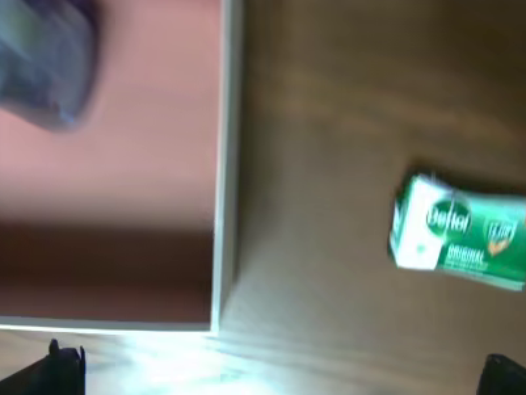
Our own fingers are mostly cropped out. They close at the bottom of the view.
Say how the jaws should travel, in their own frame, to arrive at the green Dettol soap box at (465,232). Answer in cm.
11.2 cm right / 3.8 cm down / 16.4 cm forward
